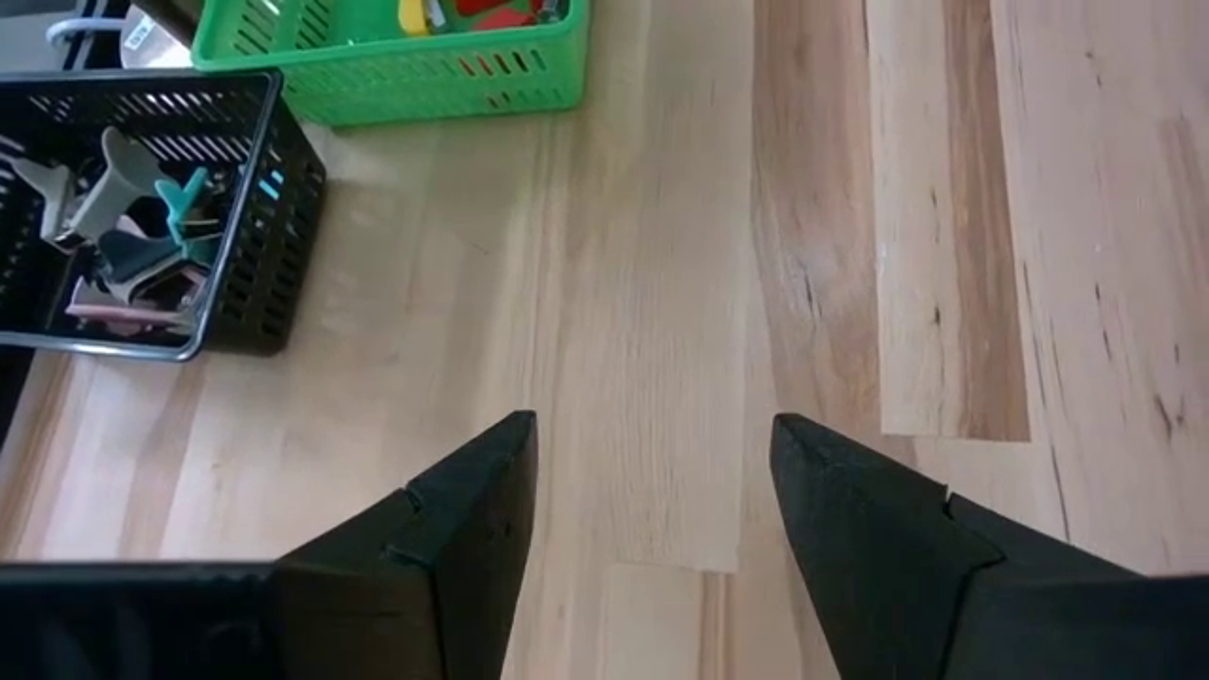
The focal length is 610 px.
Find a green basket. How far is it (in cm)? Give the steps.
Position in the image: (367, 74)
Edge pixels: (195, 63), (584, 63)
Size in the image = 584 − 195 = 389 px
Actual size ≈ 14.9 cm
Depth = focal length × actual size / size in the image = 610 × 14.9 / 389 = 23.4 cm
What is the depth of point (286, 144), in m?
0.24
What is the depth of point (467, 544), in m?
0.07
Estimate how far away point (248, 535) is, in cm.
24.1
